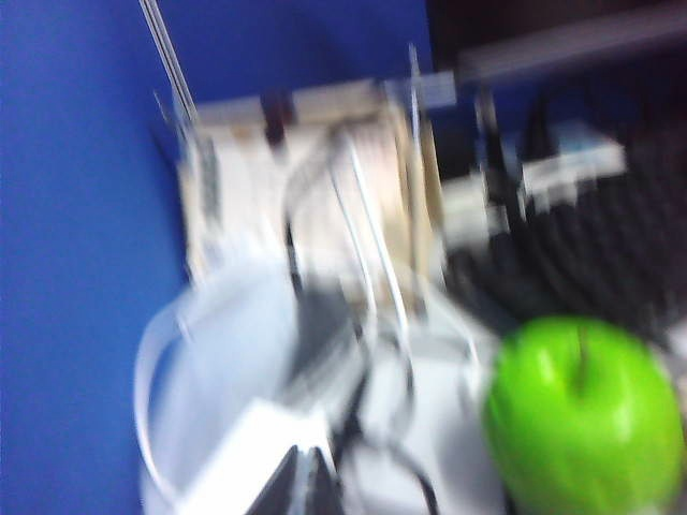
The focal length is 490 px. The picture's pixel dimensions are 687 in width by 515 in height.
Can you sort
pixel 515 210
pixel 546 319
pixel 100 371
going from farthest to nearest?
1. pixel 515 210
2. pixel 546 319
3. pixel 100 371

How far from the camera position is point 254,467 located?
0.752 ft

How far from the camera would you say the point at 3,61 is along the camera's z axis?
23.7 cm

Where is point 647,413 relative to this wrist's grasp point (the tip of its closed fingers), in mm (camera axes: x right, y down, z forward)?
(121, 21, 91)

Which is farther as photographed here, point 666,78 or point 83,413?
point 666,78

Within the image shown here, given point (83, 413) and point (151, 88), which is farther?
point (151, 88)

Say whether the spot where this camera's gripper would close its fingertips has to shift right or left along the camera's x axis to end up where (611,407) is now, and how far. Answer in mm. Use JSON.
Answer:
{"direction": "right", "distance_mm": 109}

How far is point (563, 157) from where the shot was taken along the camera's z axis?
46.3 centimetres

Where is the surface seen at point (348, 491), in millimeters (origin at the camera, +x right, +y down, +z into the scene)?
(-2, 123, 257)

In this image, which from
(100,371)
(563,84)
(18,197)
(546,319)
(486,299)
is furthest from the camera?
(563,84)

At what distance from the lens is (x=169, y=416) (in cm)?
28.2

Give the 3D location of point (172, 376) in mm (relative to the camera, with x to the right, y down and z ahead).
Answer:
(-114, 74, 309)

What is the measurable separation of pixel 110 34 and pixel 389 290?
28.6 centimetres

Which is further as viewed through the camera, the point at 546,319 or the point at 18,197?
the point at 546,319

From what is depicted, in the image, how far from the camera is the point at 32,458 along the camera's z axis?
19.7 cm

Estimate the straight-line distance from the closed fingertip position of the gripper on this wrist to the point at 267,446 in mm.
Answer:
155

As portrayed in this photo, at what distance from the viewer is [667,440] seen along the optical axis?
186mm

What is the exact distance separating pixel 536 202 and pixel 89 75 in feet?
1.088

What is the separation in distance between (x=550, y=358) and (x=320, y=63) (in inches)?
15.72

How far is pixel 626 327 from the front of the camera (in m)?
0.269

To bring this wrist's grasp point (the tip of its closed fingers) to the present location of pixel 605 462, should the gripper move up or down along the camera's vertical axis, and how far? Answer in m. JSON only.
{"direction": "down", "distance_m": 0.038}

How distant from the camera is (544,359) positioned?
0.706 ft

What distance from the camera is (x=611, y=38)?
36.8cm

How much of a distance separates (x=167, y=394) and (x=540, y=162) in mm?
372

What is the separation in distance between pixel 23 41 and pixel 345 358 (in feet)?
0.868

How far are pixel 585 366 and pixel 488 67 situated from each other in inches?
10.03

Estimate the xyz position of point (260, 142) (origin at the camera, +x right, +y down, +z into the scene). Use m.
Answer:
(-0.071, -0.090, 0.375)
